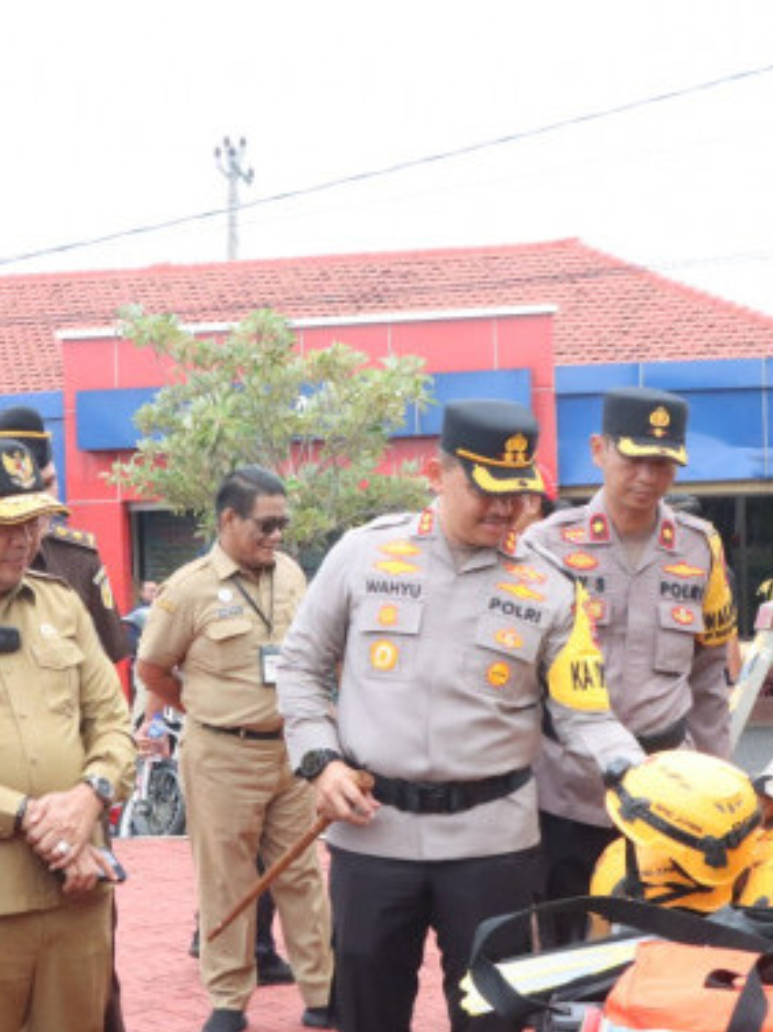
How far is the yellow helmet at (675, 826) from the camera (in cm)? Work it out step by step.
Edge pixels: (609, 814), (762, 814)
Actual size ≈ 30.3 cm
Size in pixels = 762 - 609 = 153 px
Focal length ≈ 1620 px
Depth = focal length · actual size / size in pixels = 1620 · 30.3 / 153 = 320.8 cm
